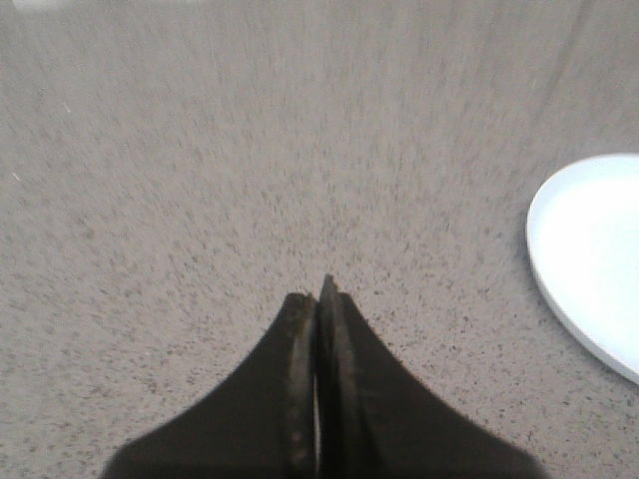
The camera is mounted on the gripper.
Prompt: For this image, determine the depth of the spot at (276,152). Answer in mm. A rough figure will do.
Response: 384

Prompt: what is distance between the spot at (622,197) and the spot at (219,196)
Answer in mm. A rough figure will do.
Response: 283

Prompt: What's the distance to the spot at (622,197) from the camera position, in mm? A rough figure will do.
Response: 345

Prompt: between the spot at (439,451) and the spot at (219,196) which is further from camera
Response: spot at (219,196)

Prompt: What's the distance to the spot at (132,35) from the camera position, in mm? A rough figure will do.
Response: 503

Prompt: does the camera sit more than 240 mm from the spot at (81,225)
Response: Yes

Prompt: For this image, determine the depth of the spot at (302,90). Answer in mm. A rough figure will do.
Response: 444

